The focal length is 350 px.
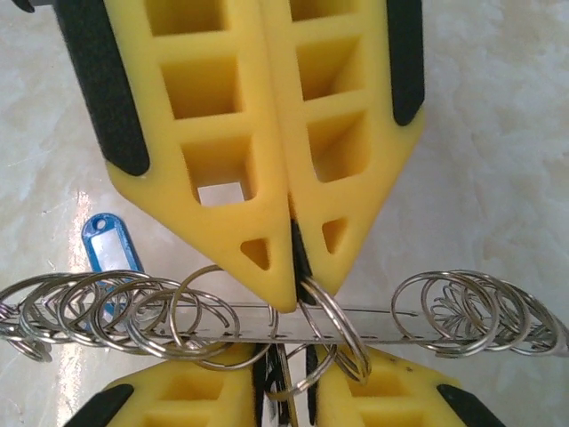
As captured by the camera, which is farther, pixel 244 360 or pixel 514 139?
pixel 514 139

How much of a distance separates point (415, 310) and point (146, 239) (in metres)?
0.15

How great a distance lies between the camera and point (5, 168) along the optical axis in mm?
201

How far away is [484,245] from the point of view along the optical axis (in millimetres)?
208

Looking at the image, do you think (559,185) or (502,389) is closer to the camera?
(502,389)

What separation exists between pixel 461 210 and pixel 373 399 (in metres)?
0.18

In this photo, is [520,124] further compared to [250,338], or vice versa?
[520,124]

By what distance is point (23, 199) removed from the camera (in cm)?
19.5

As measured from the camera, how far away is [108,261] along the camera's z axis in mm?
186

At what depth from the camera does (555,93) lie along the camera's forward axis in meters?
0.25

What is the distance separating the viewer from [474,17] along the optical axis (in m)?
0.27

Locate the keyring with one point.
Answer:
[342,324]

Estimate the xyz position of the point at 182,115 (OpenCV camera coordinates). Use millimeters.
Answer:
(-18, -18, 61)

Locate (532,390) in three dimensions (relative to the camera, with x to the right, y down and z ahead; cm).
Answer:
(13.0, 9.1, 18.1)

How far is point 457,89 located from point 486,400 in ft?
0.65

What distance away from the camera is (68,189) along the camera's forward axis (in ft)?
0.65

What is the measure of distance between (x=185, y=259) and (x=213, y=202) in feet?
0.12

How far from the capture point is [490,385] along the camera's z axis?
0.18 m
